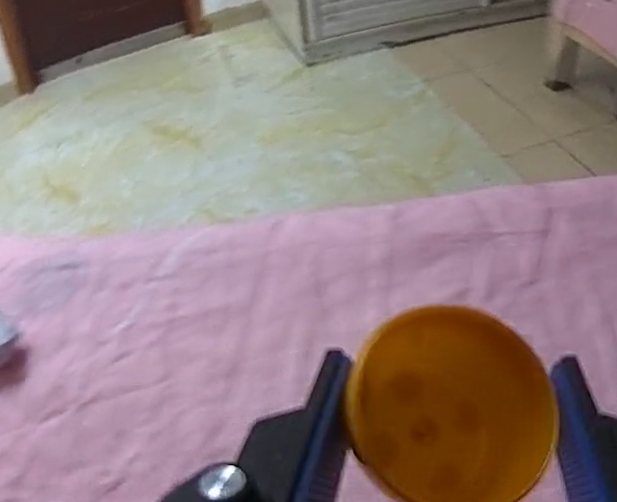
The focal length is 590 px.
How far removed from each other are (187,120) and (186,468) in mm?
1850

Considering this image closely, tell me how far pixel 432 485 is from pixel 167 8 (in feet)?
8.741

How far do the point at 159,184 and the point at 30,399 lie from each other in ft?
4.931

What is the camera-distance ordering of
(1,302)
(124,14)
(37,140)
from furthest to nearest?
1. (124,14)
2. (37,140)
3. (1,302)

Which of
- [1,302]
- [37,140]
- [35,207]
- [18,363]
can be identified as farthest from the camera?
[37,140]

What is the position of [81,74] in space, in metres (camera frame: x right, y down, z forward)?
(-1.038, -0.748, 2.420)

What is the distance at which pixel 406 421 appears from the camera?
0.107m

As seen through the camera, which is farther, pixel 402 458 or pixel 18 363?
pixel 18 363

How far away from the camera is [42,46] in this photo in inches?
92.61

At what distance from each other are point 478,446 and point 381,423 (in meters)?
0.019

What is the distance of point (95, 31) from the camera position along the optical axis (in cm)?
239.6

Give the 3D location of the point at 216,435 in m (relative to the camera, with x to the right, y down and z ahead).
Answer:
(-0.045, 0.083, 0.260)

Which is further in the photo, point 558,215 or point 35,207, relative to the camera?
point 35,207

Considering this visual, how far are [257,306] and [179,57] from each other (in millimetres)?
2284

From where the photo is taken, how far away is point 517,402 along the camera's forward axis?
10.8 centimetres

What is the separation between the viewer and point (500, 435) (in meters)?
0.105

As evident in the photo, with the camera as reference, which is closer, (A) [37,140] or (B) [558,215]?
(B) [558,215]

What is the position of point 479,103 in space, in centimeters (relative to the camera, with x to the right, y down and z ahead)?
(54.0, -47.7, 181.2)

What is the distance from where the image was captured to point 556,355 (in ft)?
0.854

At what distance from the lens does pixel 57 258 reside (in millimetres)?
361

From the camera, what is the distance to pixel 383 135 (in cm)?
174.5

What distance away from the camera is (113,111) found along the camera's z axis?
2.128 meters

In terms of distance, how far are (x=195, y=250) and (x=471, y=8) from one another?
219.0 centimetres
